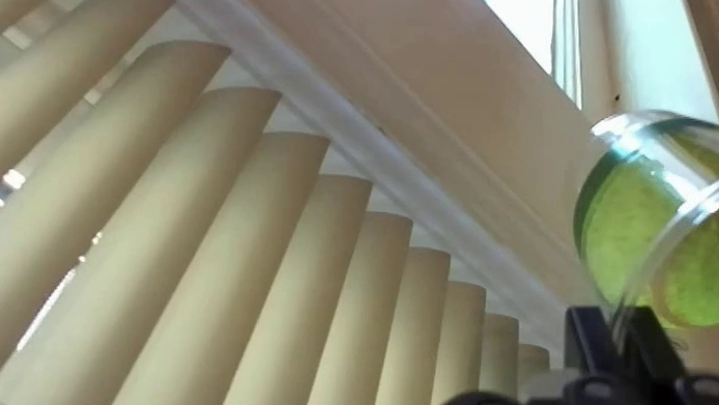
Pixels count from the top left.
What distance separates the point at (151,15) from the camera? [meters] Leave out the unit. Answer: 0.221
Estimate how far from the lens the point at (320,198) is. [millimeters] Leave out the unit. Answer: 244
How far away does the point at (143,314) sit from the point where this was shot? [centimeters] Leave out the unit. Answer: 16.8
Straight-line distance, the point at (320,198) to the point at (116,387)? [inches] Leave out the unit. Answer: 4.2
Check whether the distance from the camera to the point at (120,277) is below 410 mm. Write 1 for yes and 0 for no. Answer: 1
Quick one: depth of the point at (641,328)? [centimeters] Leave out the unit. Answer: 14.5
